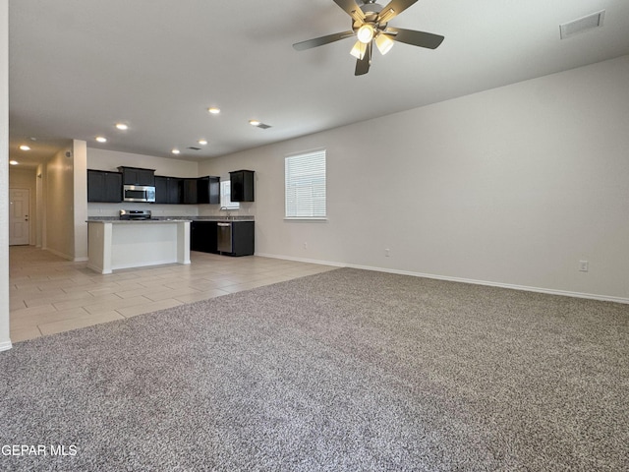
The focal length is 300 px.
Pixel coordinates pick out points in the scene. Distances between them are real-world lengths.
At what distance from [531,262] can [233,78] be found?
4.44 m

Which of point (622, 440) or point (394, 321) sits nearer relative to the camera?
point (622, 440)

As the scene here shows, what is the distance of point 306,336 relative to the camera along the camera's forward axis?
238cm

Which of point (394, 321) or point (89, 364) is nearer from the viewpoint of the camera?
point (89, 364)

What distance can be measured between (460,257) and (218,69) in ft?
13.4

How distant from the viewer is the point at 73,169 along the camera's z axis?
21.5ft

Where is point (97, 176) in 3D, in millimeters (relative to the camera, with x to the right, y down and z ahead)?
(-5091, -1397, 7059)

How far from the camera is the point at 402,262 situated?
5.01m

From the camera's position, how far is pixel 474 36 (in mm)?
2891

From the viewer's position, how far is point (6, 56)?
2020mm

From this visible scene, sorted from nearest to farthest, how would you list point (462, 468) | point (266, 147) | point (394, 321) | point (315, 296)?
point (462, 468)
point (394, 321)
point (315, 296)
point (266, 147)

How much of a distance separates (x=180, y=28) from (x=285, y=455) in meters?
3.37

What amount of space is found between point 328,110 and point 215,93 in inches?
68.3

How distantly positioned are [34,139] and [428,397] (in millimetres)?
8622

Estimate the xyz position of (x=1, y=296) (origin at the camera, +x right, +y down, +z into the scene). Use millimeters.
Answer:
(-2118, 409, 2033)

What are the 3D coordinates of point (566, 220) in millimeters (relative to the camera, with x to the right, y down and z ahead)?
(3043, -184, 3627)

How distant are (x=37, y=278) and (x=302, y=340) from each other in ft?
15.2

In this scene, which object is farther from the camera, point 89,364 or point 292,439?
point 89,364

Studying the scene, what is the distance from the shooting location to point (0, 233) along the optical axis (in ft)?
6.63

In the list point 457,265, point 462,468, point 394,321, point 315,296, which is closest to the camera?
point 462,468

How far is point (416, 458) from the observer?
1.18m

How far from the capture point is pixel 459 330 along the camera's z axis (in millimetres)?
2525

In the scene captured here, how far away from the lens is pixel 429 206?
468cm
